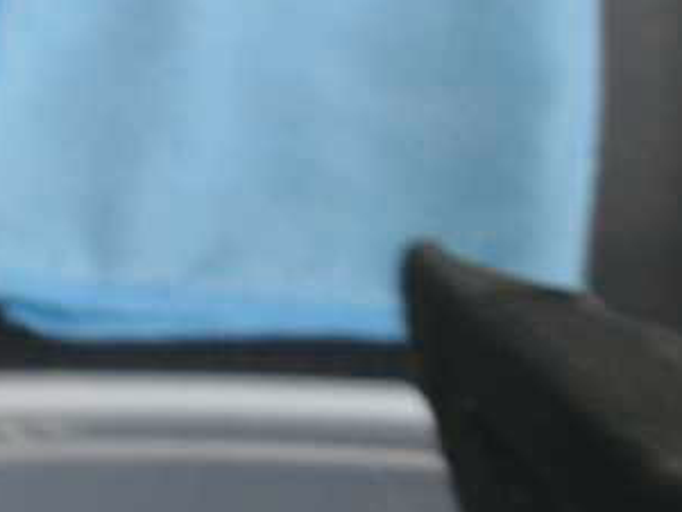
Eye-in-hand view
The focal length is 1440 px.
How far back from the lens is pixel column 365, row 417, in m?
About 0.353 m.
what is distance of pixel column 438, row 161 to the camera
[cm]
About 35.5 cm.
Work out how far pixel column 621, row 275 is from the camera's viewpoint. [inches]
About 14.5 in.
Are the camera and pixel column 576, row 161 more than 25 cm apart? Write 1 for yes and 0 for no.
1
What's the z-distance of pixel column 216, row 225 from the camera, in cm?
About 34.8 cm.
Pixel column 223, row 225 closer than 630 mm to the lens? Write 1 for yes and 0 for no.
1
